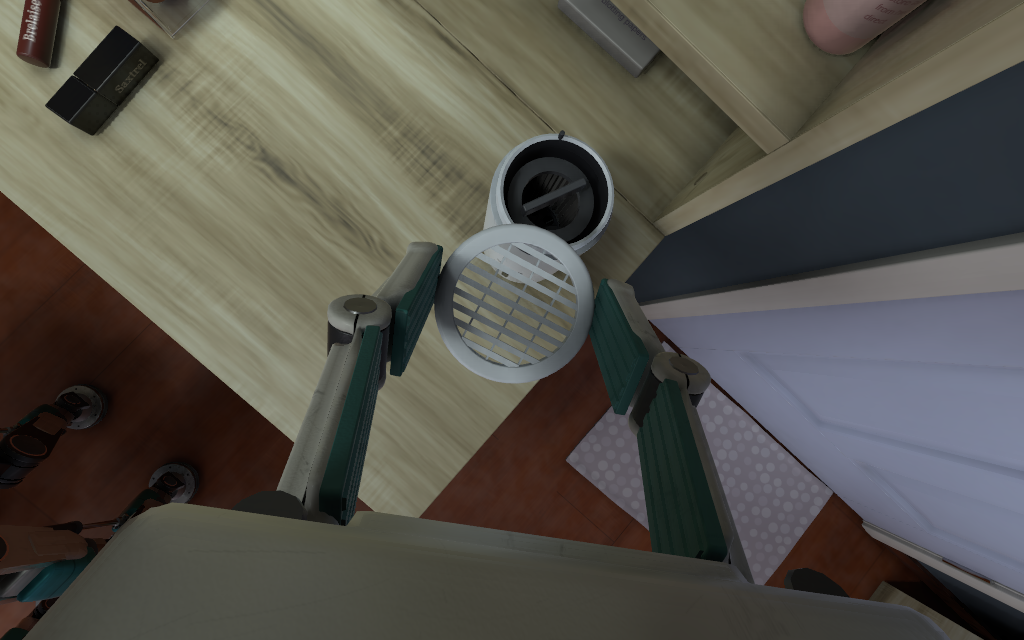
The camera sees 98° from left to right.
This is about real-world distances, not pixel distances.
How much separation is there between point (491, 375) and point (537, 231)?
0.062 meters

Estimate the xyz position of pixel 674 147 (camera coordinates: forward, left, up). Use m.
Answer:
(0.362, -0.131, 0.139)

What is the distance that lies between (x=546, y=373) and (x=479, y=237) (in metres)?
0.062

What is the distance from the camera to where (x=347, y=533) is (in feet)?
0.161

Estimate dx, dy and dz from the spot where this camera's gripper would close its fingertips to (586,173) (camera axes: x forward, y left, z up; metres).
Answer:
(0.082, -0.040, 0.078)

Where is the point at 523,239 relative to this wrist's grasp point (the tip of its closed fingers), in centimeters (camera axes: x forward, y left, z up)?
(0.6, -0.2, 2.7)

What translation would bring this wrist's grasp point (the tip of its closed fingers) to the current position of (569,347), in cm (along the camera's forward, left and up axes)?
(1.3, -2.2, -1.6)

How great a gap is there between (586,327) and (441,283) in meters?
0.062

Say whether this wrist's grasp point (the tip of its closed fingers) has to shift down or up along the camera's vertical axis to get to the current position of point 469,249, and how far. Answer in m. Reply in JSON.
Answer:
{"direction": "up", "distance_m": 0.023}

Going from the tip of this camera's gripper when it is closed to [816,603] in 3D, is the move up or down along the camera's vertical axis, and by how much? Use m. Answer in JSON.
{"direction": "down", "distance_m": 0.039}

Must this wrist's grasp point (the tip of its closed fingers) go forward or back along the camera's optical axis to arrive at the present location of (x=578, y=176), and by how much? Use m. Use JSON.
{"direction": "forward", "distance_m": 0.070}

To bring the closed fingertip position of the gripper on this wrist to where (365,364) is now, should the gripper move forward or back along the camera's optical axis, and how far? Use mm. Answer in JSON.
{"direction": "back", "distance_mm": 69}

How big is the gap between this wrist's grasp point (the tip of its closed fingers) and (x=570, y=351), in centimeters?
3.2

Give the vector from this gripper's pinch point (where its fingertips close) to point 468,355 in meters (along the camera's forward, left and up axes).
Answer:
(0.012, 0.020, -0.019)

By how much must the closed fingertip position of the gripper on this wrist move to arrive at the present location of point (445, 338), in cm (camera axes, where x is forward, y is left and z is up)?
(1.0, 2.9, -1.2)

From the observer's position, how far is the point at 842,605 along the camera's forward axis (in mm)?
54

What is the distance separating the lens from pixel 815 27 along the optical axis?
203 mm

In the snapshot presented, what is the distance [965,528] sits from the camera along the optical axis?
31.55 inches

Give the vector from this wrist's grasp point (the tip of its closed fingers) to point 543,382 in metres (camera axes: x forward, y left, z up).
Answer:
(0.929, -0.075, -0.158)

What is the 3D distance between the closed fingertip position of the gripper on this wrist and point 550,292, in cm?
1.8
